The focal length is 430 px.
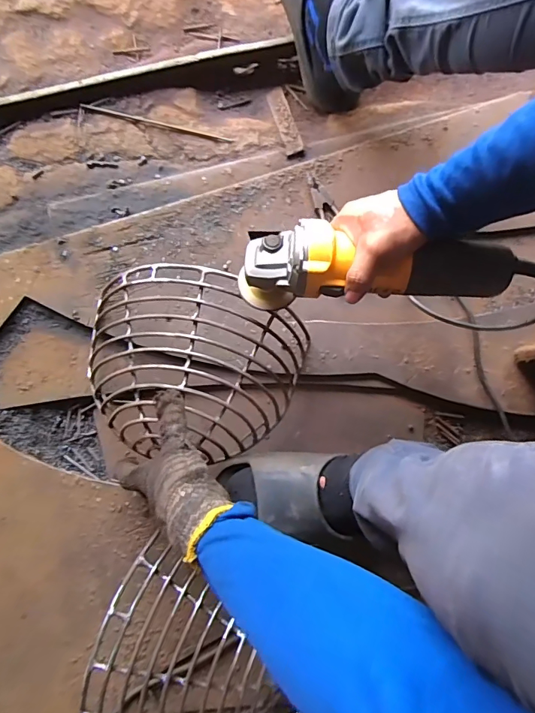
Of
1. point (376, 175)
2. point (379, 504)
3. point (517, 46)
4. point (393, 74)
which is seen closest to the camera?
point (379, 504)

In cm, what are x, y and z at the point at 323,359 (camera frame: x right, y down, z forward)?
(7.7, 0.4, 59.4)

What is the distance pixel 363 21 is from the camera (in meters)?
0.511

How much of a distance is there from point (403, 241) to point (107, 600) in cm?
53.8

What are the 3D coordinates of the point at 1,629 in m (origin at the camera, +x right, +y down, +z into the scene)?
(-0.322, 0.332, 0.526)

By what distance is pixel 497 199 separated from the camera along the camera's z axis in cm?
36.6

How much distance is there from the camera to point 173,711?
549 mm

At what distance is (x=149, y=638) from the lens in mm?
546

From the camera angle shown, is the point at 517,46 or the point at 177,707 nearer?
the point at 517,46

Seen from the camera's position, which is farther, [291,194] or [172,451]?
[291,194]

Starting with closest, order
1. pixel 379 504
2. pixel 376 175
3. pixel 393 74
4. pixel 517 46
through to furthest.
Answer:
pixel 379 504, pixel 517 46, pixel 393 74, pixel 376 175

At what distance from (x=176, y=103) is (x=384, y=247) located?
0.434 m

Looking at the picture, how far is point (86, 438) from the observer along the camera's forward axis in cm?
57.9

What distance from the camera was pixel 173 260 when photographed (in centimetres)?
58.6

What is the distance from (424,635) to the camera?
25.4 centimetres

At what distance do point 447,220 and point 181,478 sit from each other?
1.113ft

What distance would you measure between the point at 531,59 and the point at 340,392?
0.421 metres

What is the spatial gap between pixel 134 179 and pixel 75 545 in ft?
1.649

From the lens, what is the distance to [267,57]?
651 mm

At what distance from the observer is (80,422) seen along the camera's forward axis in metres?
0.580

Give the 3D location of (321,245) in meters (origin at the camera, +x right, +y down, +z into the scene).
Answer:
(0.053, -0.108, 0.420)

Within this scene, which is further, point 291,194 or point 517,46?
point 291,194

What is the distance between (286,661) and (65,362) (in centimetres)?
45.2
